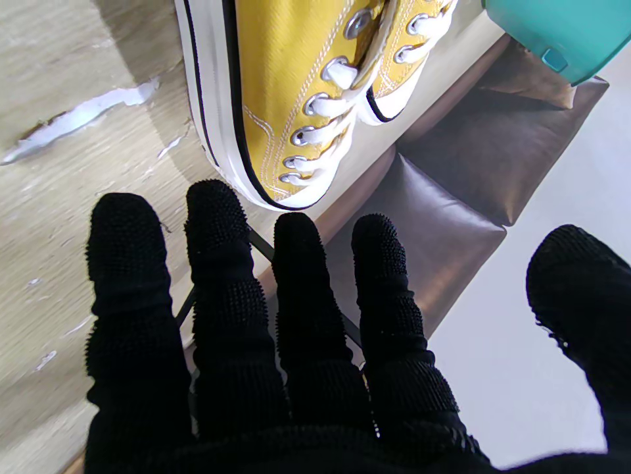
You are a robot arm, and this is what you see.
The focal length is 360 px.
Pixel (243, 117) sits 14 centimeters from the camera.
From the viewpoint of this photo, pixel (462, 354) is 46 centimeters away.
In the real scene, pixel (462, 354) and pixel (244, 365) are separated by 44 centimeters, point to point.
